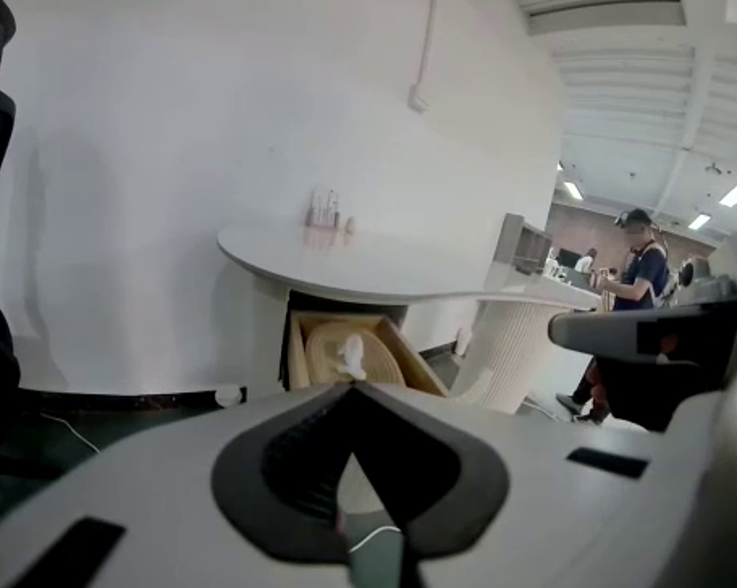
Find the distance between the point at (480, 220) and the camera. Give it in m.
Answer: 1.282
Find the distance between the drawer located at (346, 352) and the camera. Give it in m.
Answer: 0.402
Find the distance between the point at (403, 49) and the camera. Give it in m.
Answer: 0.648
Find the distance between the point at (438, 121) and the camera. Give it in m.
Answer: 0.868
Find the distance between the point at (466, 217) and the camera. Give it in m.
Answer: 1.195
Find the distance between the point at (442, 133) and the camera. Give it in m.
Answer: 0.899
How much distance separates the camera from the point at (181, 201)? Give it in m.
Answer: 0.520
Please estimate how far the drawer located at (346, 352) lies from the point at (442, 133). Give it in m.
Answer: 0.995
